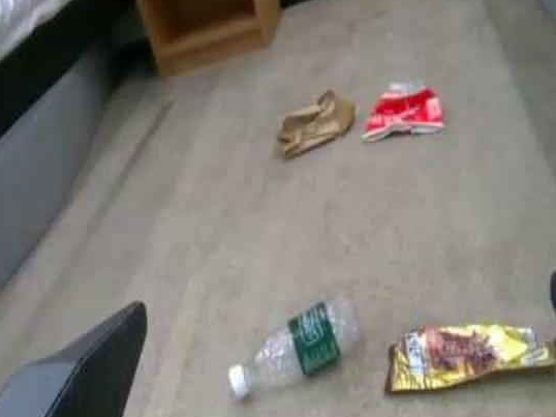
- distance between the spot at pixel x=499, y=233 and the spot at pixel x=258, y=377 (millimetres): 395
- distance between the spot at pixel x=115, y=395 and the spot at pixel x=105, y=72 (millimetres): 1842
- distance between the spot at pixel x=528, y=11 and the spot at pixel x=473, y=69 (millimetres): 266
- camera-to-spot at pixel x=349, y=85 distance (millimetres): 1312
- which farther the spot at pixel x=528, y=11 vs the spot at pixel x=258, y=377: spot at pixel x=528, y=11
